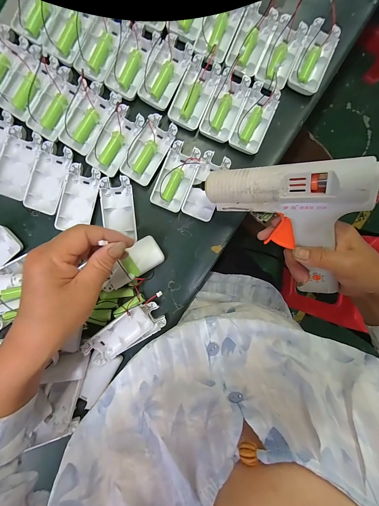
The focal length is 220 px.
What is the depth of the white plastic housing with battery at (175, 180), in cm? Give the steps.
Edges: (194, 147), (167, 210)
Real size ≈ 9.9 cm
Apparent size = √((194 − 167)² + (210 − 147)²) = 69 px
Distance from the camera = focal length × real size ÷ apparent size = 220 × 9.9 ÷ 69 = 31.6 cm
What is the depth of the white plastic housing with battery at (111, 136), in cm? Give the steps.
Edges: (128, 107), (93, 167)
Real size ≈ 9.9 cm
Apparent size = √((128 − 93)² + (167 − 107)²) = 69 px
Distance from the camera = focal length × real size ÷ apparent size = 220 × 9.9 ÷ 69 = 31.6 cm
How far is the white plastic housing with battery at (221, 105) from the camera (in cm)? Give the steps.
Edges: (244, 76), (215, 141)
Real size ≈ 10.2 cm
Apparent size = √((244 − 215)² + (141 − 76)²) = 71 px
Distance from the camera = focal length × real size ÷ apparent size = 220 × 10.2 ÷ 71 = 31.6 cm
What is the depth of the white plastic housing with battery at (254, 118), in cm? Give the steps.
Edges: (262, 83), (234, 148)
Real size ≈ 10.2 cm
Apparent size = √((262 − 234)² + (148 − 83)²) = 71 px
Distance from the camera = focal length × real size ÷ apparent size = 220 × 10.2 ÷ 71 = 31.6 cm
